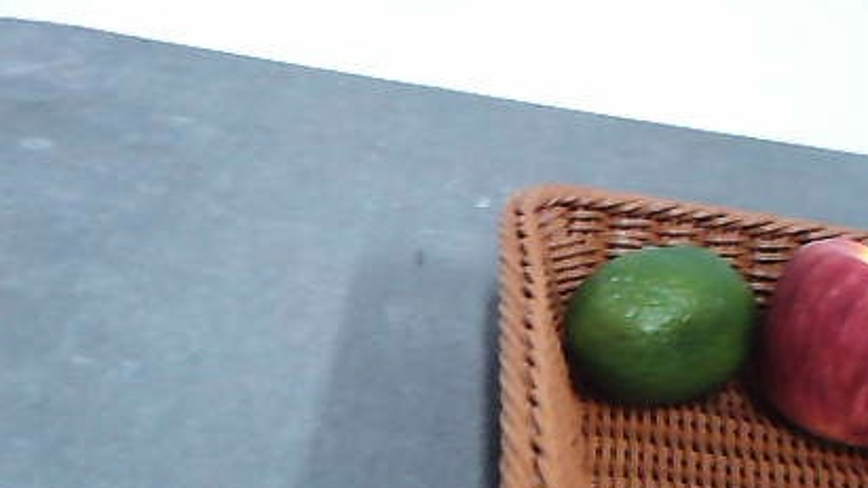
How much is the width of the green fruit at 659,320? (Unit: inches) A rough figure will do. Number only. 3
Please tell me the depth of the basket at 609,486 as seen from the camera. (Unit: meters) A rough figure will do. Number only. 0.32
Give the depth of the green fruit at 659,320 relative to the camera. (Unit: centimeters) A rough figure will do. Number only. 33
